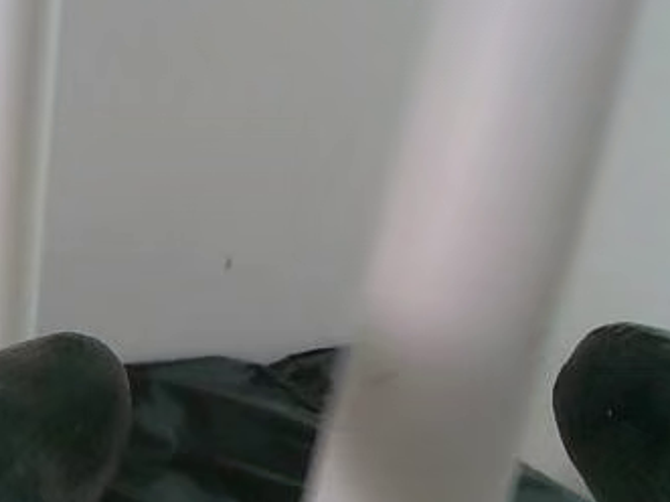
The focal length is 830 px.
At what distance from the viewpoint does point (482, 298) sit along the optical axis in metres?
0.104

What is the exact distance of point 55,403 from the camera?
78 mm

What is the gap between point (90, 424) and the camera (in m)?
0.084

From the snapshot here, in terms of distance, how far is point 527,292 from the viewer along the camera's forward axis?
10.5 cm

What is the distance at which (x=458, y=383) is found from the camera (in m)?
0.104

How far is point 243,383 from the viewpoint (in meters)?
0.741

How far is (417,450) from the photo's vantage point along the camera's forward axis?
4.06 inches
